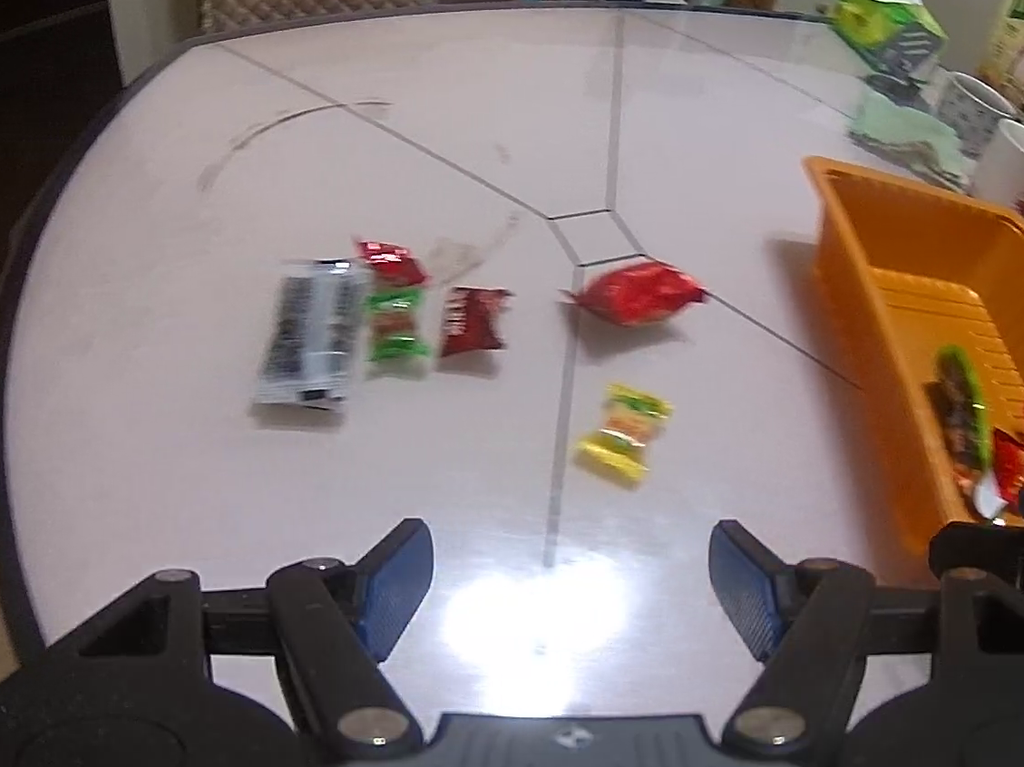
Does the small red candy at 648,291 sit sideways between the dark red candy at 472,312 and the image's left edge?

no

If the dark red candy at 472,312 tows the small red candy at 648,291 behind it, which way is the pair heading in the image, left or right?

left

